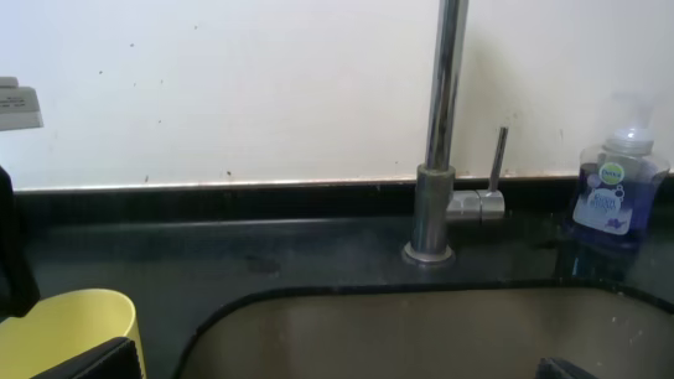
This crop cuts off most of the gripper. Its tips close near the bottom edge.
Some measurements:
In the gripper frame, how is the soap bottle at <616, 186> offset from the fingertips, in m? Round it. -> It's 0.28 m to the right, 0.08 m down and 0.31 m forward.
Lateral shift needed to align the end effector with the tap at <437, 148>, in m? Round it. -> Looks like 0.09 m to the right.
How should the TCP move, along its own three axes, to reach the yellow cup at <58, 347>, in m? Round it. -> Measured from the fingertips in the end effector's frame, the yellow cup at <58, 347> lies 0.17 m to the left, 0.11 m down and 0.11 m forward.
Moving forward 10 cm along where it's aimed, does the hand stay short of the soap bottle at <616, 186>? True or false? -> True
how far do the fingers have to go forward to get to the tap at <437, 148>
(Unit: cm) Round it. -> That'd be 29 cm.
